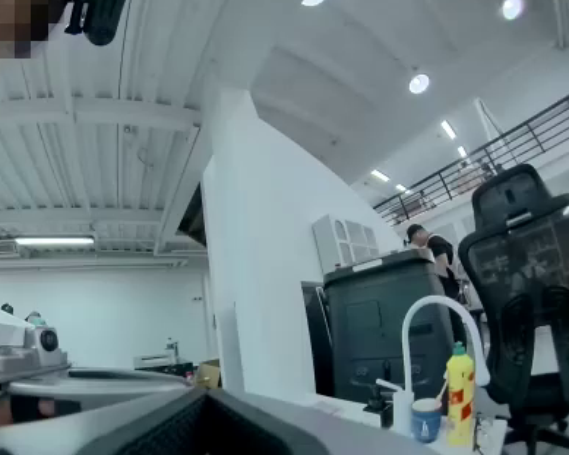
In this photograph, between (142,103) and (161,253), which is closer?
(142,103)

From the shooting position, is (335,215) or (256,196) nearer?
(256,196)

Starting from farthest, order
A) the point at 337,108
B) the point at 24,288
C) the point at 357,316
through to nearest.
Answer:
the point at 337,108 → the point at 24,288 → the point at 357,316

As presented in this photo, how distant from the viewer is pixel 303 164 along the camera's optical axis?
3.031 m

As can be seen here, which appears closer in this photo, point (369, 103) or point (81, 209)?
point (81, 209)

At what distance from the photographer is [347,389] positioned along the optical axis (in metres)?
0.875

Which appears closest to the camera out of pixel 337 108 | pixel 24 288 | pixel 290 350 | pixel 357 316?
pixel 290 350

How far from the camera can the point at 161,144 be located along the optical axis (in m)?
1.873

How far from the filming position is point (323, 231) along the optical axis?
2.482 metres

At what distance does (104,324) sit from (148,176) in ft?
7.820

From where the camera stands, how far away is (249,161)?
1.137 meters

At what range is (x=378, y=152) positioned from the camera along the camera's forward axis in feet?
18.944

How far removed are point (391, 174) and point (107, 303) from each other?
702.5 cm

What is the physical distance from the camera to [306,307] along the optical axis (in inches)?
50.84

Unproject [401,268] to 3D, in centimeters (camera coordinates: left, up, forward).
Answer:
(-49.7, -15.1, 92.5)

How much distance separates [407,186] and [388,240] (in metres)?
3.077

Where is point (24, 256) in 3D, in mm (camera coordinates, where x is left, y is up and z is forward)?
(3996, -180, 1949)

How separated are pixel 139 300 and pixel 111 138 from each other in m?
2.518

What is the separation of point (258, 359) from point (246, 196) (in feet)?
2.328

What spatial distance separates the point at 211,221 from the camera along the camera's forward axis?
1.960 m

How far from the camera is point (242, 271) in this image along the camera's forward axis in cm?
96.0

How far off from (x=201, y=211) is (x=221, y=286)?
1458 mm

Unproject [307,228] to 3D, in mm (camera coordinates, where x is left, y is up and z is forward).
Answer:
(-255, -13, 2503)
